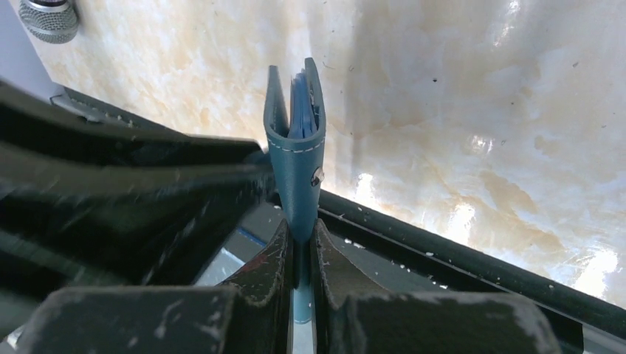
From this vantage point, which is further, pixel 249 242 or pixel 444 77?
pixel 249 242

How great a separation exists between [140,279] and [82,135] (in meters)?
0.061

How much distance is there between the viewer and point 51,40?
0.354 m

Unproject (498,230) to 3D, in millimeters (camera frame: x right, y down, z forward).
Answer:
(99, 27, 169)

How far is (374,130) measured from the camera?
18.8cm

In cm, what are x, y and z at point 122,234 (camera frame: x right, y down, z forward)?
(-7.0, 2.0, 11.7)

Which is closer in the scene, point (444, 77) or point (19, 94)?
point (19, 94)

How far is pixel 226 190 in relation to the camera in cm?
13.9

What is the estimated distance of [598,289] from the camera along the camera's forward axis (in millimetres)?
151

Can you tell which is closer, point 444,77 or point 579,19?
point 579,19

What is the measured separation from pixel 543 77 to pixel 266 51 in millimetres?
156

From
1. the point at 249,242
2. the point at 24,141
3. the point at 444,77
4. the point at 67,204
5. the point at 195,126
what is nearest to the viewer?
the point at 67,204

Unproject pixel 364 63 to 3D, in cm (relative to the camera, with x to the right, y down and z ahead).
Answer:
(2.7, -6.2, 17.1)

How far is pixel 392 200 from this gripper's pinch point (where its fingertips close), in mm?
80

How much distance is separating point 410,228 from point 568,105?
0.390 ft

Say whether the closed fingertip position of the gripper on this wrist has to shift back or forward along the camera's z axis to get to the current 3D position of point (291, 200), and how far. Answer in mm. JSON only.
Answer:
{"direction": "back", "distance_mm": 43}

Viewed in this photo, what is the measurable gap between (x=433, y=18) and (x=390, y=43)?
0.077 ft

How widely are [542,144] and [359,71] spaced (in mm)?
94

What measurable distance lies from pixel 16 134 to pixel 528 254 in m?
0.231

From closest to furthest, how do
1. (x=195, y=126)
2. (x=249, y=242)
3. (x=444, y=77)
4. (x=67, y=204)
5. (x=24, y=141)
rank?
(x=67, y=204) → (x=24, y=141) → (x=444, y=77) → (x=195, y=126) → (x=249, y=242)

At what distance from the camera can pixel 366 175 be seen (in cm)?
21.0

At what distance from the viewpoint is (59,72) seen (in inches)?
20.42

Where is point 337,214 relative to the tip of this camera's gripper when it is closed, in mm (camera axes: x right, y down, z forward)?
(24, 10, 119)

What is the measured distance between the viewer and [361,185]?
21.6 centimetres

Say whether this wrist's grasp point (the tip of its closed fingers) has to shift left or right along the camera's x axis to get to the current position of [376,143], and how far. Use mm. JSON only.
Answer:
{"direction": "right", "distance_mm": 42}

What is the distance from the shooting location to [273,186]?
0.158m

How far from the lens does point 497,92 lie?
0.138 meters
